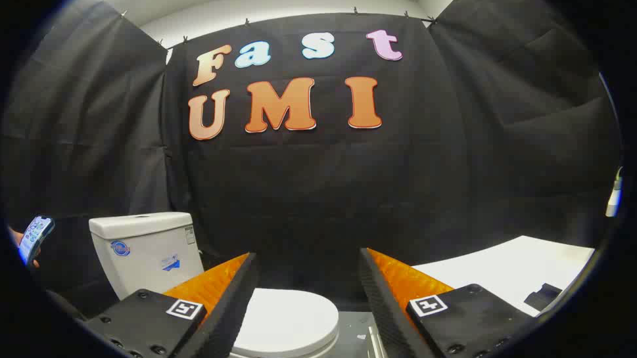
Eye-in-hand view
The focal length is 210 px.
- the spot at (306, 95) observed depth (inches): 43.1
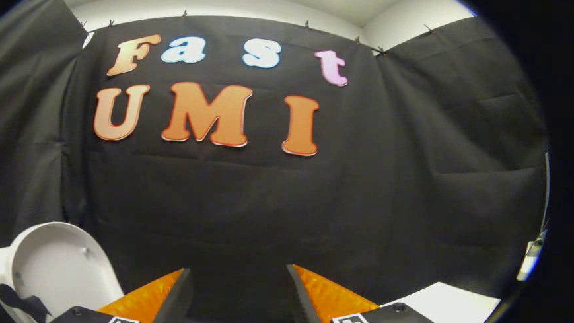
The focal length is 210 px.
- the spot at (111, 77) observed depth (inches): 34.9
